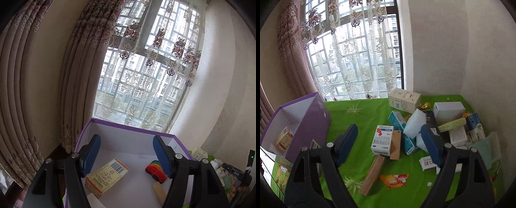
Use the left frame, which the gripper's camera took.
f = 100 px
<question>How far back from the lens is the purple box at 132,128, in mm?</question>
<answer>288</answer>
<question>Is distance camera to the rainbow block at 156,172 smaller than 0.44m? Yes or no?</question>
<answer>yes</answer>
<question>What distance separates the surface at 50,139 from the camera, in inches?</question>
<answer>25.7</answer>
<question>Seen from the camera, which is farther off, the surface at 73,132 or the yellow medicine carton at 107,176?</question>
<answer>surface at 73,132</answer>
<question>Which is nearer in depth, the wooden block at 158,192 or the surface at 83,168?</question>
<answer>surface at 83,168</answer>
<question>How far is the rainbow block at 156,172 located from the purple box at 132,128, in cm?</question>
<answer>15.6</answer>
